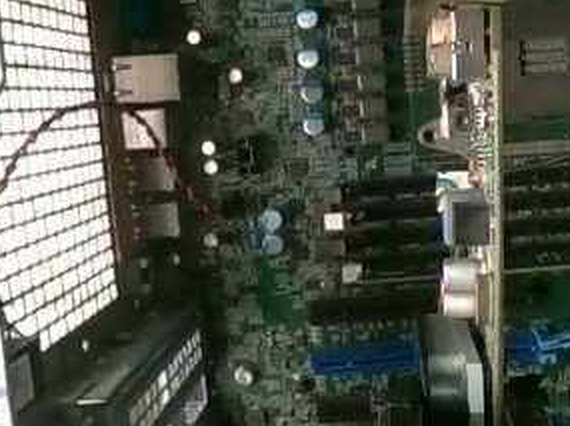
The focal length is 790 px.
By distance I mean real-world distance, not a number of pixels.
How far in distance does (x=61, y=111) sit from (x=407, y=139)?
0.136 m

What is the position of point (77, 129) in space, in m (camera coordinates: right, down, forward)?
(-0.067, -0.028, 0.271)

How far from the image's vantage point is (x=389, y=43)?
0.305 meters

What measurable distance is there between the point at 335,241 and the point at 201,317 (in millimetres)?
66

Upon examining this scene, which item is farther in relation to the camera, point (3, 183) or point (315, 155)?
point (315, 155)

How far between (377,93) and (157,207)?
0.095 meters

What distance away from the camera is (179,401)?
11.41 inches

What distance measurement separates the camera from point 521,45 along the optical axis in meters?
0.296

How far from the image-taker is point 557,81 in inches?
11.65

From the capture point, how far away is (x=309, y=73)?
0.311 m

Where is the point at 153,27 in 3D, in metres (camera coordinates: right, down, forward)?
(-0.051, -0.073, 0.317)

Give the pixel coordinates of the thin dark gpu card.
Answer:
[475, 179]

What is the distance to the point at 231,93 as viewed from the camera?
0.317 m

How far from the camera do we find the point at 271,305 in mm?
329

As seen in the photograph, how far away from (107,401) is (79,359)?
0.105 ft

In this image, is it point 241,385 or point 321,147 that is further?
point 241,385

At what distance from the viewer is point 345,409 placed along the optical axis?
1.073ft
